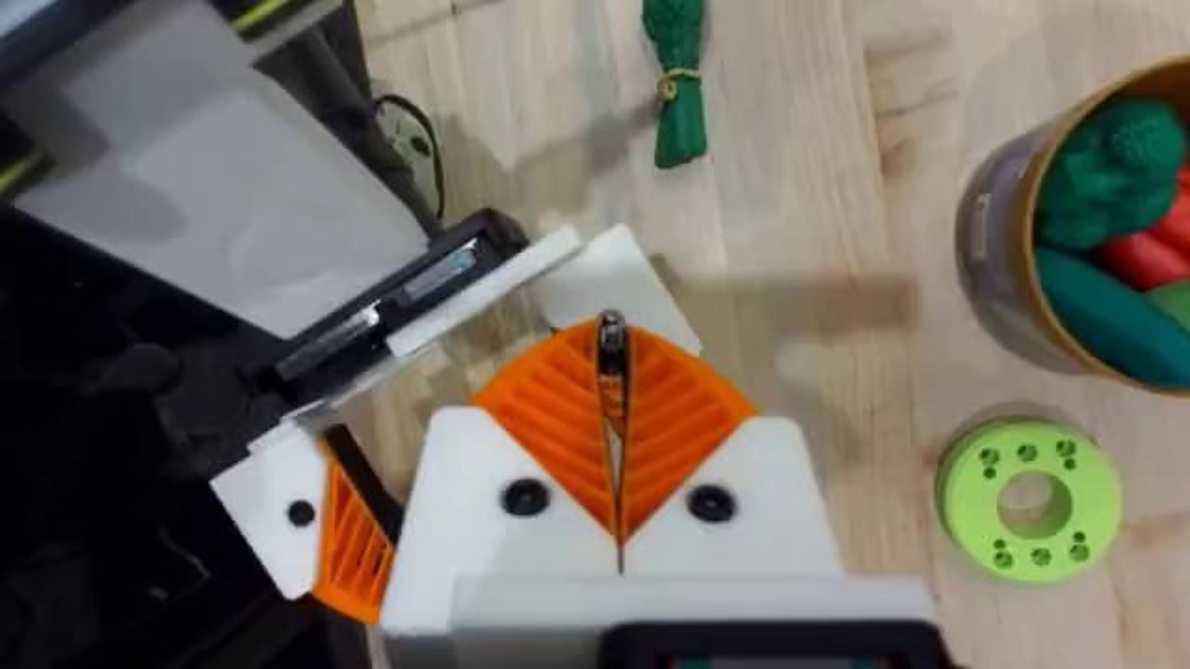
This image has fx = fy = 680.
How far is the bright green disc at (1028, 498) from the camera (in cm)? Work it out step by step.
Physical size ≈ 8.7 cm
Endpoints: (1028, 420), (1028, 580)
Apparent size = 580 - 420 = 160 px
Distance from the camera = focal length · physical size / apparent size = 680 · 8.7 / 160 = 37.0 cm
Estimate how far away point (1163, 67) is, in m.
0.269
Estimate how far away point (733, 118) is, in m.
0.388
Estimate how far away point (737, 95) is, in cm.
38.6
